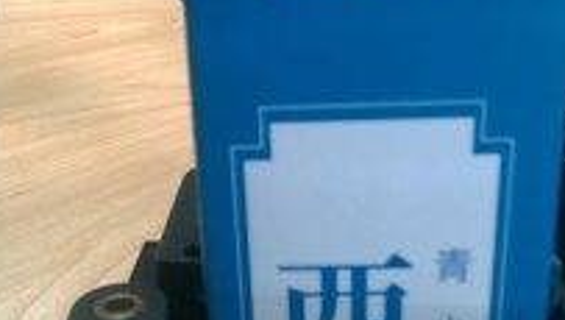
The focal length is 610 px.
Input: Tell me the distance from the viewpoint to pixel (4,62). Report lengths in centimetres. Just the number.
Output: 35.4
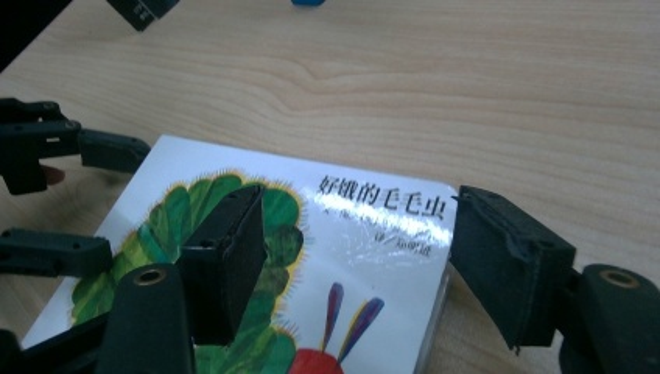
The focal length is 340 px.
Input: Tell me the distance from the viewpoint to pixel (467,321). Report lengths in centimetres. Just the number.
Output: 11.6
